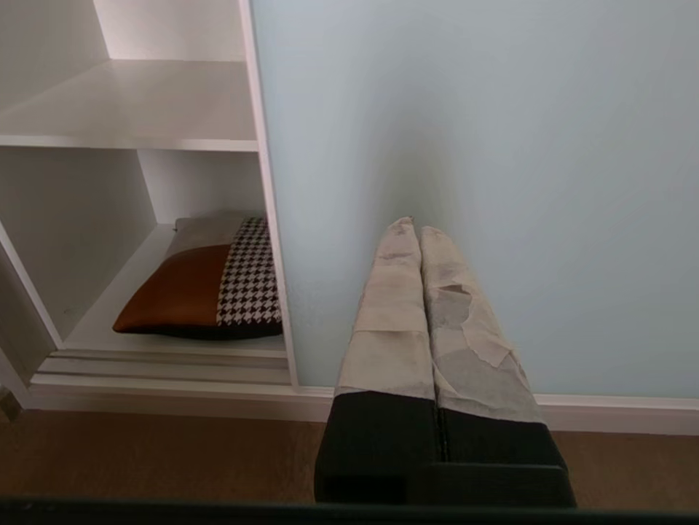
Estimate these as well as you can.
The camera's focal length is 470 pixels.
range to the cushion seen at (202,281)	0.985 m.
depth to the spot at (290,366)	0.878 m.
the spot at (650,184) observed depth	0.613 m.
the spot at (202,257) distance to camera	1.043 m.
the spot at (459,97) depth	0.566 m.
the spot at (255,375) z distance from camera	0.947 m.
